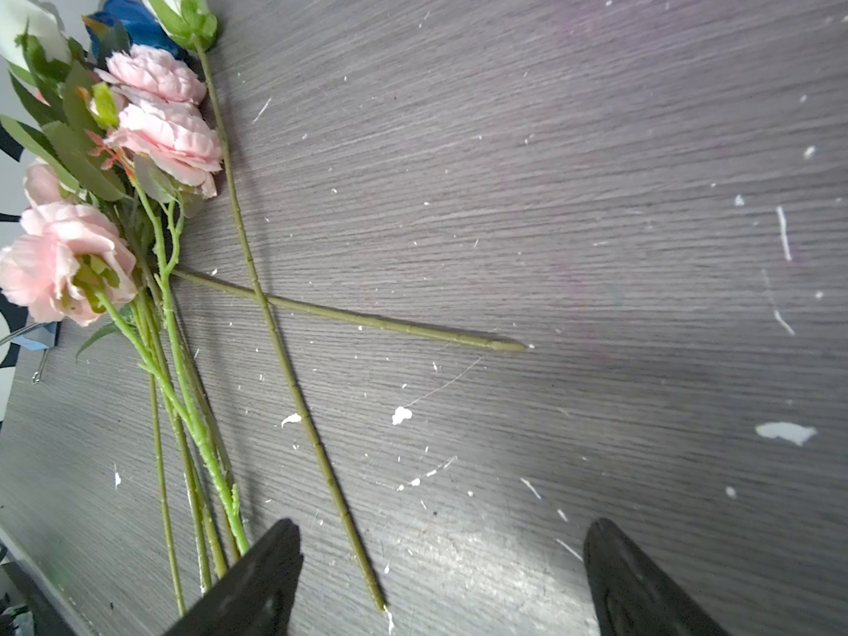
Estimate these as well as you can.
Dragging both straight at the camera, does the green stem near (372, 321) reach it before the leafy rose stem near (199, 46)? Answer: Yes.
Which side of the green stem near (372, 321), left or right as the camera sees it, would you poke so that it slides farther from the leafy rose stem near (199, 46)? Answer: Left.
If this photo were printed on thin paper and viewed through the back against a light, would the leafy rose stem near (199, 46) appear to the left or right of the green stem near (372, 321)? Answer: Right.
